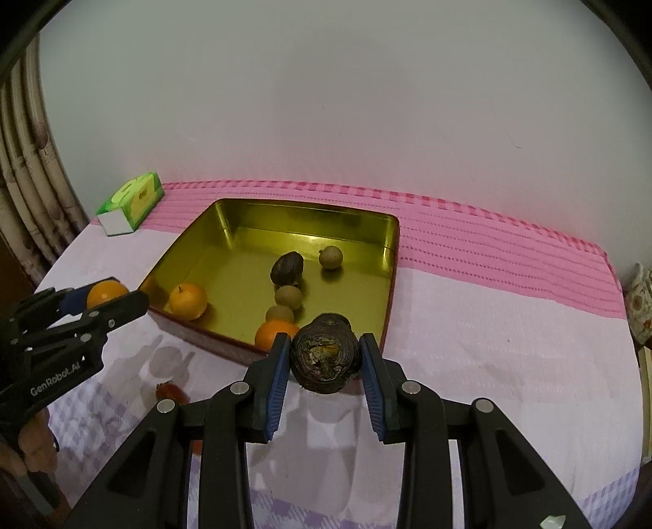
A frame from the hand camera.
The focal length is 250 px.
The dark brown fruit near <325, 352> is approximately 1.3 inches in width.
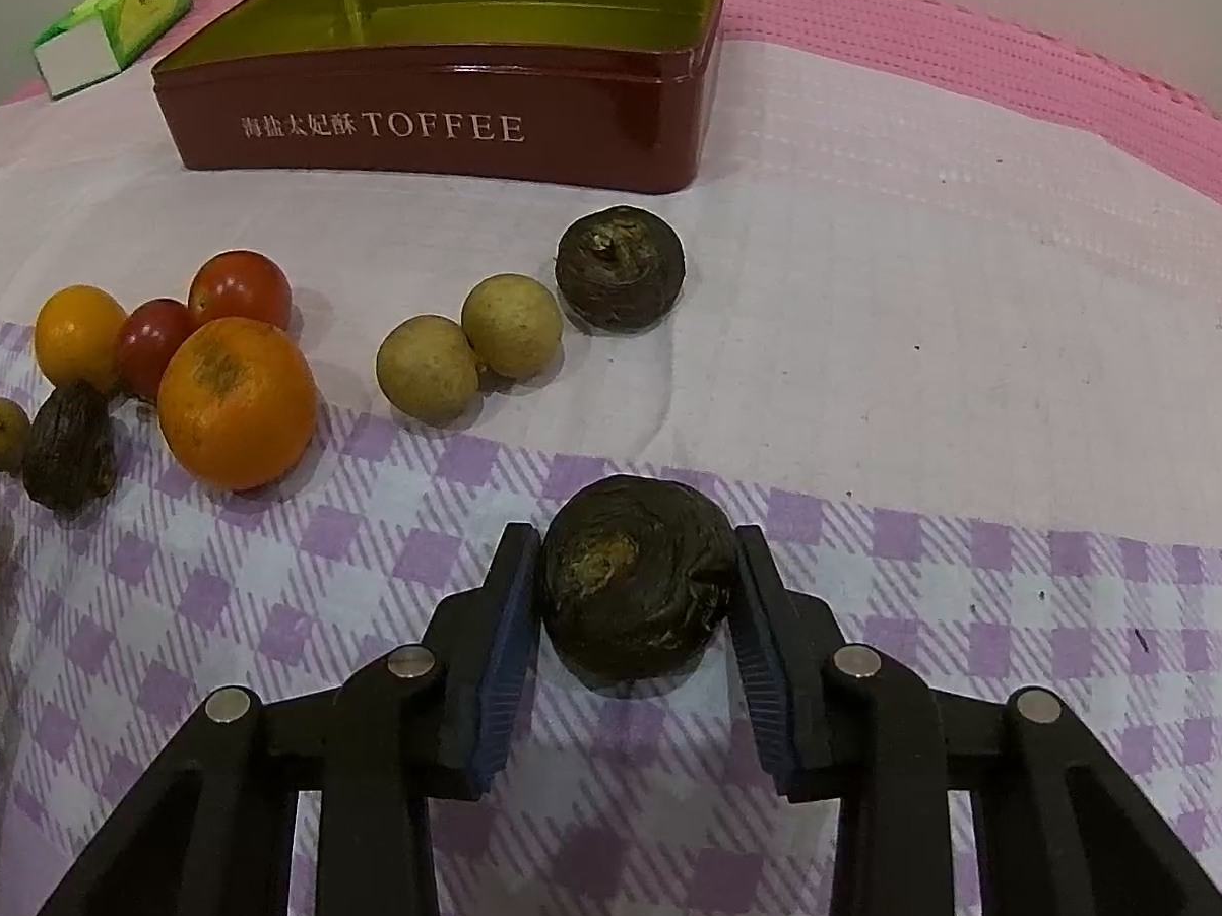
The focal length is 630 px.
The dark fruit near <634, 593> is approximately 1.3 inches in width.
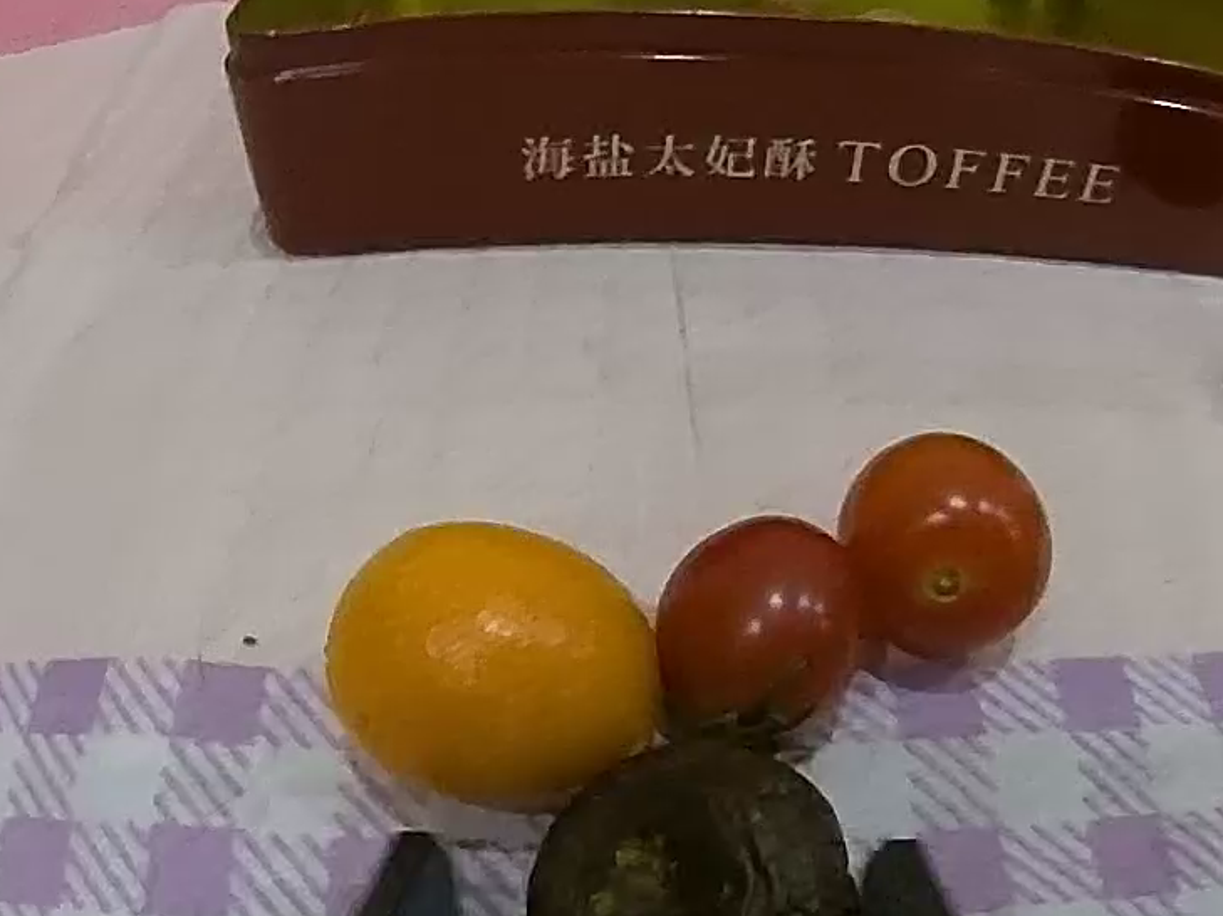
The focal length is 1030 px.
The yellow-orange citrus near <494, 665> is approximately 1.6 inches in width.
